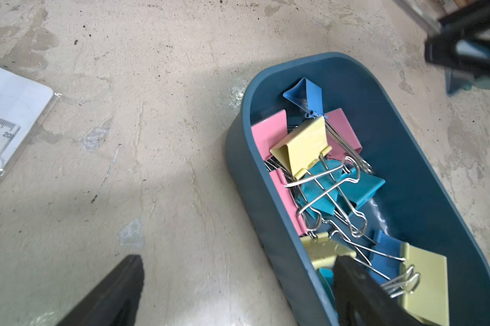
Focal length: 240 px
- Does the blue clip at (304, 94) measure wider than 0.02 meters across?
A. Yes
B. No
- A
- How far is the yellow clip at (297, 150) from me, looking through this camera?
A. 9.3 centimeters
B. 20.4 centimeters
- B
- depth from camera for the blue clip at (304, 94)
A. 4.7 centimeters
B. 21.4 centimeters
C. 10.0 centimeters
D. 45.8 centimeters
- B
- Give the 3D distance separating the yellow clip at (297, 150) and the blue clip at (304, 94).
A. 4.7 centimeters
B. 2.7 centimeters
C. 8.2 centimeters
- A
